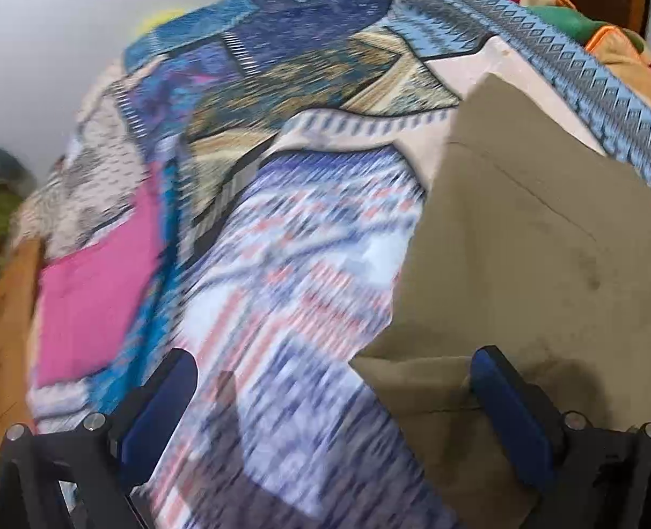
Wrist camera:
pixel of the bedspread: 277,288
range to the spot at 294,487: 3.7 in
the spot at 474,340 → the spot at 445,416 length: 1.2 in
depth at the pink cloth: 11.1 in
